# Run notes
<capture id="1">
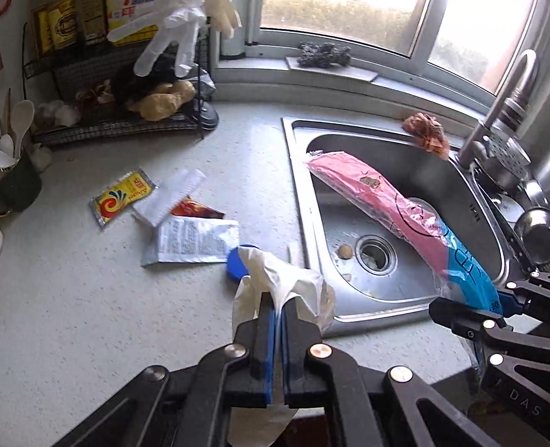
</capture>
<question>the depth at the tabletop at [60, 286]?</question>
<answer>About 9.2 inches</answer>
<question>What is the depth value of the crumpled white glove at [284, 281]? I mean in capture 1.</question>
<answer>About 4.4 inches</answer>
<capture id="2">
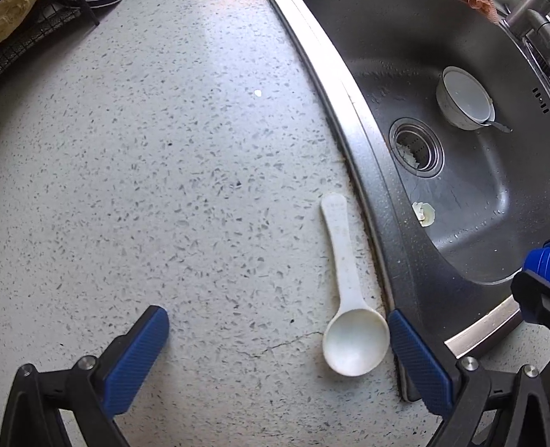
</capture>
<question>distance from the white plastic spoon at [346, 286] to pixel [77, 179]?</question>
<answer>About 5.9 inches</answer>
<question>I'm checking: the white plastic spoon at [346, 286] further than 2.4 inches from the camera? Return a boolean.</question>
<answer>True</answer>
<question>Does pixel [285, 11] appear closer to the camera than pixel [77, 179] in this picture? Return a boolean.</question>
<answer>False</answer>
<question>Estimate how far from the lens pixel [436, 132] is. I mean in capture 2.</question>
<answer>About 13.6 inches</answer>
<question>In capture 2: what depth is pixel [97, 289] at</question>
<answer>About 4.0 inches</answer>
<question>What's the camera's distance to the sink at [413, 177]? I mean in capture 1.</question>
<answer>About 22.1 inches</answer>
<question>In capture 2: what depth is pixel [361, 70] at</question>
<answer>About 13.2 inches</answer>
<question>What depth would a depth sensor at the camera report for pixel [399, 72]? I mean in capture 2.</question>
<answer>About 13.7 inches</answer>
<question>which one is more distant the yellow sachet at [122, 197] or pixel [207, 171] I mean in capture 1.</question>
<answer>Pixel [207, 171]</answer>
